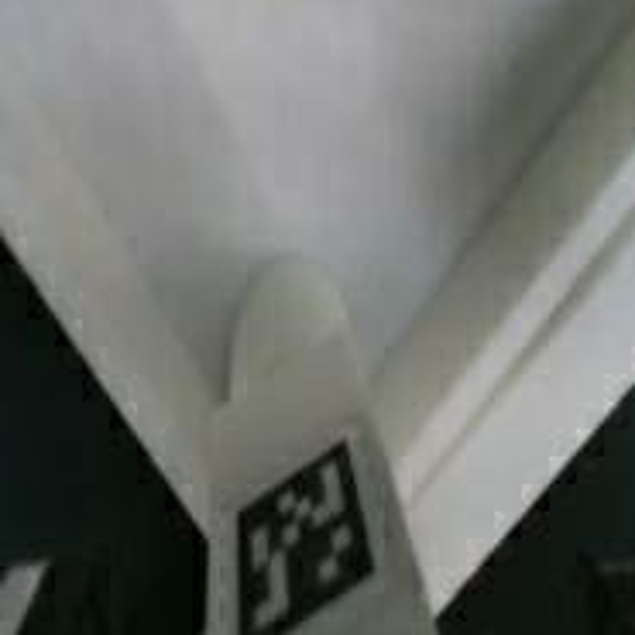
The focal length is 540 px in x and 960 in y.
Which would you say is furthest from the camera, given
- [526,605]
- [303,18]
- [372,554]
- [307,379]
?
[526,605]

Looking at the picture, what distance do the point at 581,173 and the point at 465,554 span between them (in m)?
0.060

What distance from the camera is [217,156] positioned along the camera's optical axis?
135 mm

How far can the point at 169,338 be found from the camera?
0.138 meters

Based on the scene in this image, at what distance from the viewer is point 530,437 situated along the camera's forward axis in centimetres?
13.5

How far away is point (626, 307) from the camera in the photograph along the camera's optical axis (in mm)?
130

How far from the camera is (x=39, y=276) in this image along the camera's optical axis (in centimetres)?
11.2

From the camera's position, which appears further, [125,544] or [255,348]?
[125,544]

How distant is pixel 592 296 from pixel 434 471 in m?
0.043

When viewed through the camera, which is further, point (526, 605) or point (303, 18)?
point (526, 605)

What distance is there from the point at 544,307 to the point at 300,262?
60mm

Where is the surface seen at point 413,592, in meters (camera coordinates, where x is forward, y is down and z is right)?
(0.072, 0.020, 0.013)

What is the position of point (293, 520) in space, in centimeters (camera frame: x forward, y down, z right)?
(8.7, 1.8, -0.4)

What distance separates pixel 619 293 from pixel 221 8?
101 mm

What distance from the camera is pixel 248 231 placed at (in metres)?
0.140

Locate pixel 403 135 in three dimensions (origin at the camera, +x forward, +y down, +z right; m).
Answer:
(0.141, -0.027, 0.022)

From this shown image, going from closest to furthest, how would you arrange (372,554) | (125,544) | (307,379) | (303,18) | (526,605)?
(372,554), (307,379), (303,18), (125,544), (526,605)

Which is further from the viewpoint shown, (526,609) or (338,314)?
(526,609)

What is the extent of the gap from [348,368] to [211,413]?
5.0 centimetres

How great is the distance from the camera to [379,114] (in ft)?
0.455

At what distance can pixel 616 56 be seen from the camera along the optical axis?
143 mm

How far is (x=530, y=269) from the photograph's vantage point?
12.9 cm
